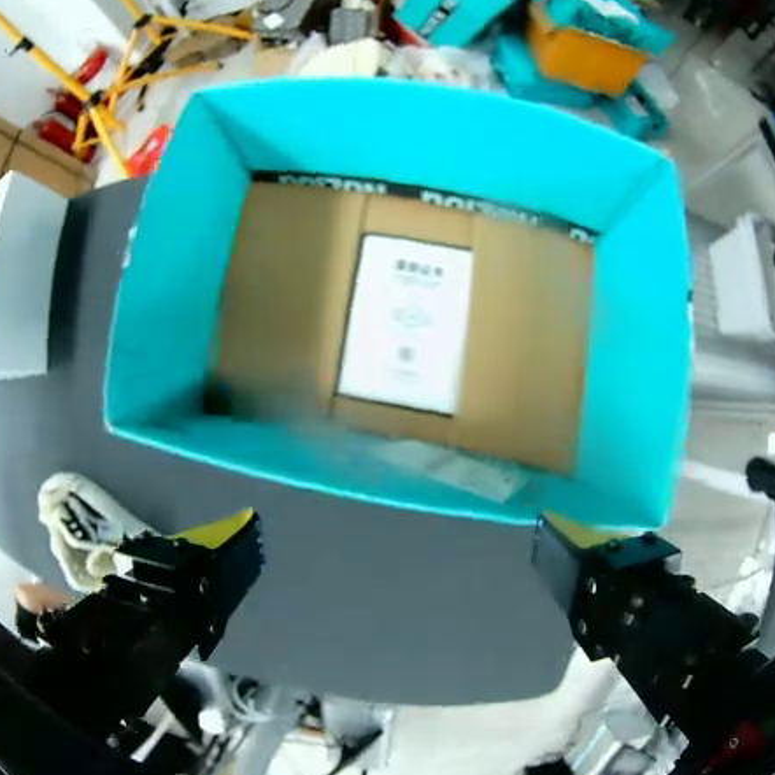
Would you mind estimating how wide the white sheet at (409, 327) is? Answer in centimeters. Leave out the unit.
11.2
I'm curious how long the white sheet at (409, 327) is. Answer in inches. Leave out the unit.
6.5
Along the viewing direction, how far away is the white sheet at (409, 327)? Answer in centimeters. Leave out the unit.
35.0
